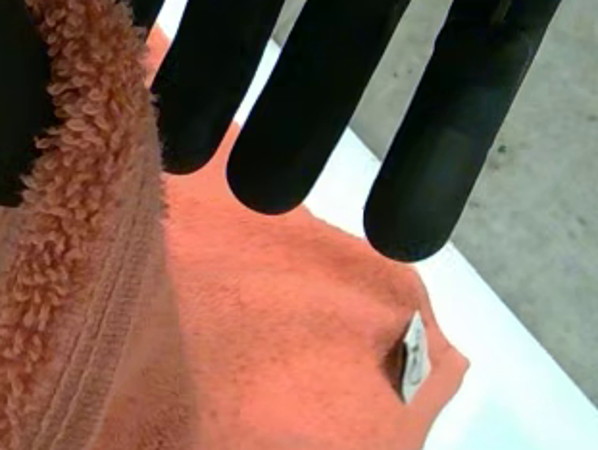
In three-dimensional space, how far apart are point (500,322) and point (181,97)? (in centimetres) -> 49.7
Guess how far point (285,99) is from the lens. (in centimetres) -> 13.6
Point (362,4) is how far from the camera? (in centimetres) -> 13.4
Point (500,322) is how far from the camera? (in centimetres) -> 59.2
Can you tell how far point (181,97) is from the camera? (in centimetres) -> 13.3
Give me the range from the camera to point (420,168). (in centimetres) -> 12.7
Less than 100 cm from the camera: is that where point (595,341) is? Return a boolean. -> true
